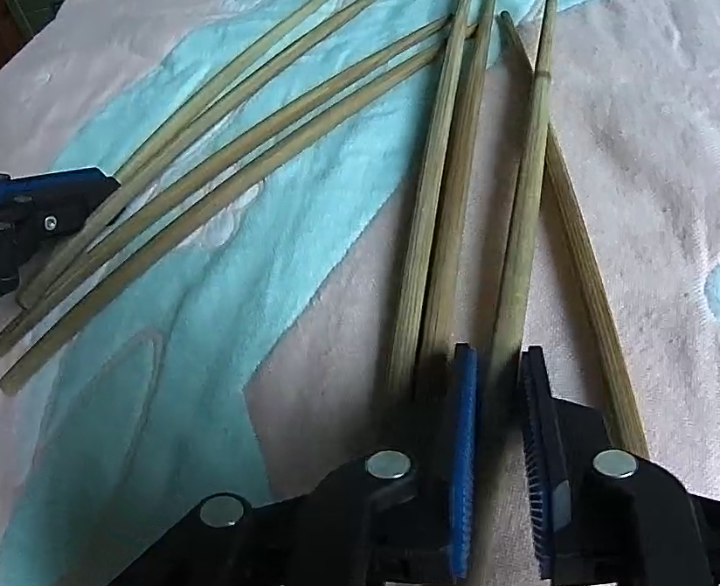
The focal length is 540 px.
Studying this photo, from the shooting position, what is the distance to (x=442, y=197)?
0.160 meters

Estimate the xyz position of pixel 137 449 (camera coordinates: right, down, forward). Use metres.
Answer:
(-0.068, 0.046, 0.146)

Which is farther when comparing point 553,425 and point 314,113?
point 314,113

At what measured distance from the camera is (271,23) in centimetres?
25.3

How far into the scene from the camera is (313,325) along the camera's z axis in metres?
0.151

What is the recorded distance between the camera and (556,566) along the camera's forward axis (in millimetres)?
61

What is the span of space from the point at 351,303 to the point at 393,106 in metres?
0.083

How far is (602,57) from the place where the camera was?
0.180 m

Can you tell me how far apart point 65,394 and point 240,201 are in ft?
0.306

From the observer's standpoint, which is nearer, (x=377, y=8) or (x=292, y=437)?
(x=292, y=437)

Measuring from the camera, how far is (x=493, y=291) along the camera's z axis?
0.464ft

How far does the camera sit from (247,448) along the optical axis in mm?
137

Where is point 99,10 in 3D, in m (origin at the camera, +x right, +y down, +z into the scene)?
(-0.222, -0.208, 0.351)

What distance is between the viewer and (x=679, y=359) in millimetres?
115

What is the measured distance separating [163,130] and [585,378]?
0.193 metres

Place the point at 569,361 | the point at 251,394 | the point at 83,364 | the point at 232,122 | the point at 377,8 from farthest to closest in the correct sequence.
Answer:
the point at 377,8 > the point at 232,122 > the point at 83,364 > the point at 251,394 > the point at 569,361

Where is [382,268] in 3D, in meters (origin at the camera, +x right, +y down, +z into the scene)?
(0.006, -0.007, 0.155)

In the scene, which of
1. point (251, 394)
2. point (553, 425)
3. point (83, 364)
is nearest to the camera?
point (553, 425)

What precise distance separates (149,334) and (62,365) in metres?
0.041

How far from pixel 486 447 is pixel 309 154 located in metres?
0.121

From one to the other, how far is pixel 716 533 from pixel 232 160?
0.191m

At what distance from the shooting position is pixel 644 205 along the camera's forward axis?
0.141 metres

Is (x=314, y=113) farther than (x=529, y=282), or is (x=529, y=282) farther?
(x=314, y=113)
